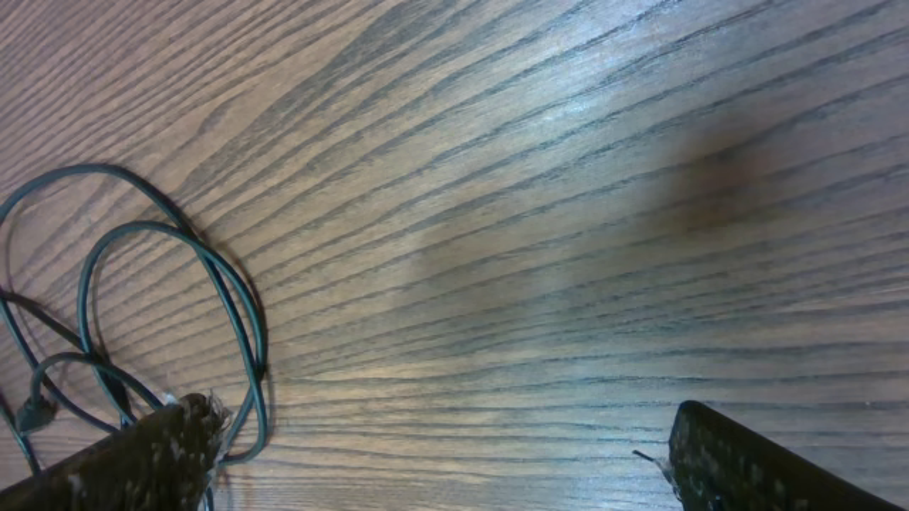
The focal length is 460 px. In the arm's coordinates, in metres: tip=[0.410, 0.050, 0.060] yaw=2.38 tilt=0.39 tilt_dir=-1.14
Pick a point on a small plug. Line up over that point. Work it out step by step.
Small plug: at (36, 412)
Going straight down, the gripper lands at: (523, 303)
Gap right in the picture ≈ -0.321 m
Gap up in the picture ≈ -0.129 m
Picture right, in the arm's axes = (cos(yaw), sin(yaw)) = (cos(2.38), sin(2.38)) = (-0.724, 0.690)
Picture up, in the arm's axes = (-sin(yaw), cos(yaw)) = (-0.690, -0.724)
Move = gap right × picture right + gap up × picture up = -0.321 × (-0.724, 0.690) + (-0.129) × (-0.690, -0.724) = (0.321, -0.128) m
New position = tip + move = (0.410, 0.050) + (0.321, -0.128) = (0.731, -0.078) m
Distance to move = √(0.321² + (-0.128)²) = 0.346 m
Lined up before the move (within 0.02 m)? 0.346 ≥ 0.02, so no
